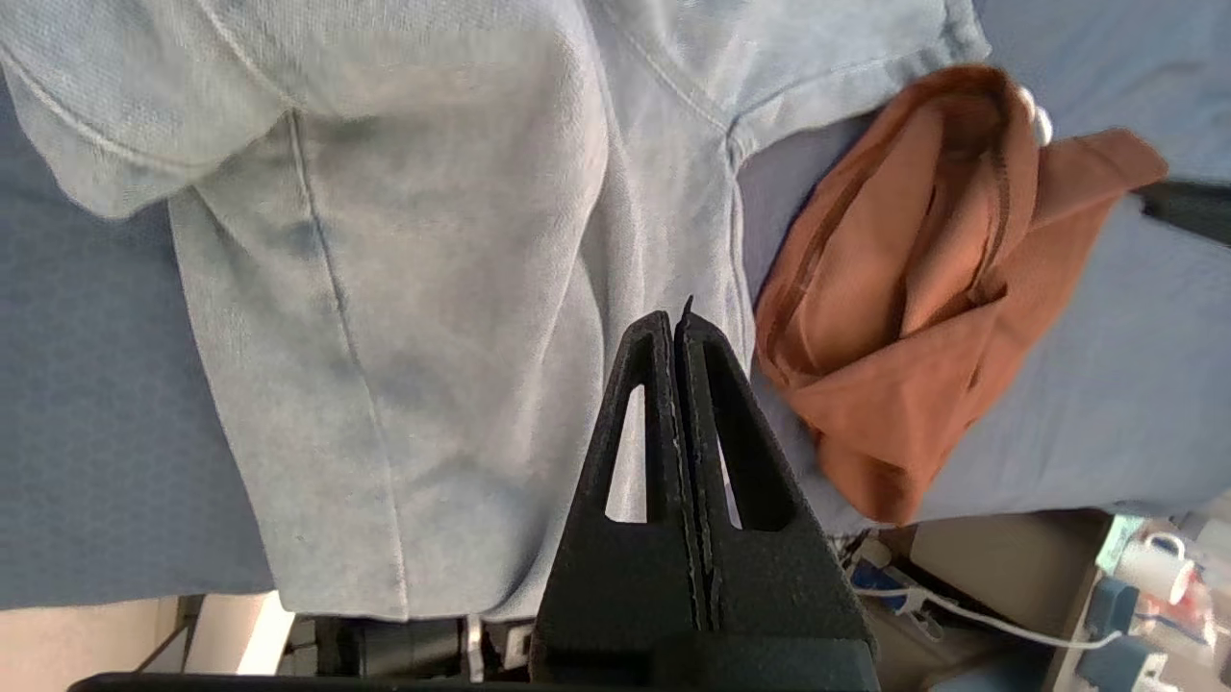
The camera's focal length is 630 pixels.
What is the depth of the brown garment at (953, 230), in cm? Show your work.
Physical size ≈ 20.4 cm
Opposite edges: (810, 425), (1031, 125)
Apparent size = √((1031 - 810)² + (425 - 125)²) = 373 px
Distance = focal length × physical size / apparent size = 630 × 20.4 / 373 = 34.5 cm
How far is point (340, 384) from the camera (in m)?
0.243
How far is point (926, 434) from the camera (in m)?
0.385
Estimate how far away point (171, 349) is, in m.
0.228
